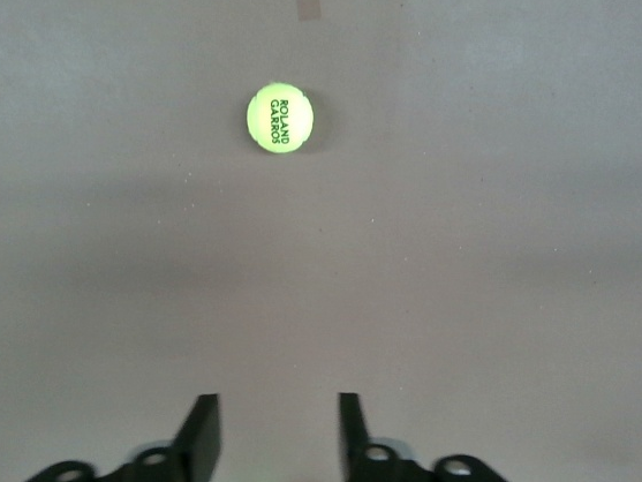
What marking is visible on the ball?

The ball bears the printed words "ROLAND GARROS" in dark lettering.

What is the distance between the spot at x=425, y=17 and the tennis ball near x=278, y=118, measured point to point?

18.7 cm

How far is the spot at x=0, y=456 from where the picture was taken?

Roughly 63.8 cm from the viewpoint.

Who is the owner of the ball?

Cannot be determined from the photo.

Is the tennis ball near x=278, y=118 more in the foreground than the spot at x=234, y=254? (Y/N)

Y

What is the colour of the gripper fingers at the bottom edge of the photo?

Black.

